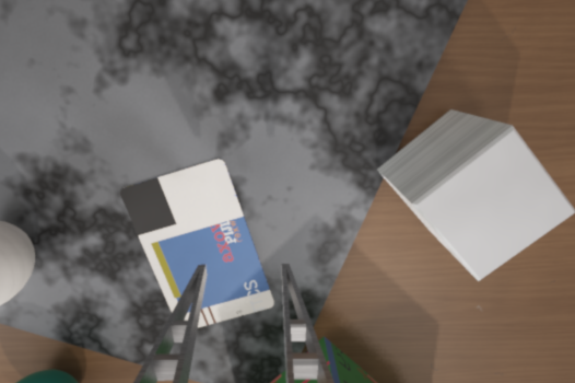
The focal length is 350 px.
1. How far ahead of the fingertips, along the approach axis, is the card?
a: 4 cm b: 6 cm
a
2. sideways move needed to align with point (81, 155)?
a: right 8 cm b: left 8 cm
b
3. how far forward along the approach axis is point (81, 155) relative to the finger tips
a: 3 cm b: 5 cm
b
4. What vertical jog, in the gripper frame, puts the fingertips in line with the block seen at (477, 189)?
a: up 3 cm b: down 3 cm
a
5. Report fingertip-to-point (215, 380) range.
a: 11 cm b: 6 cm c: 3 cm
a
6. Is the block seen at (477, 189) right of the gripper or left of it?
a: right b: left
a
